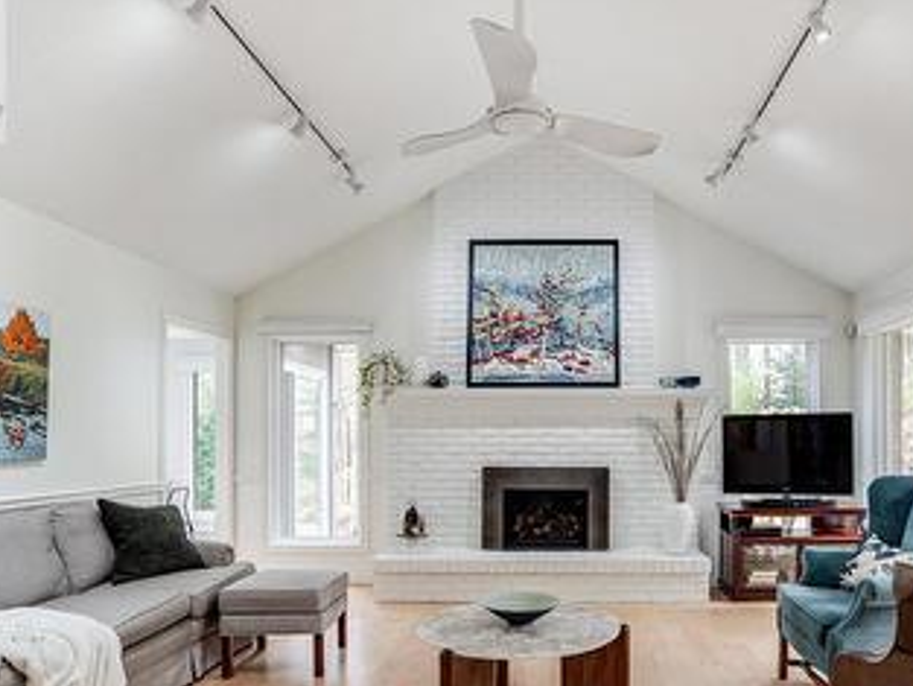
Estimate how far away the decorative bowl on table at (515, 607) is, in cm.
310.1
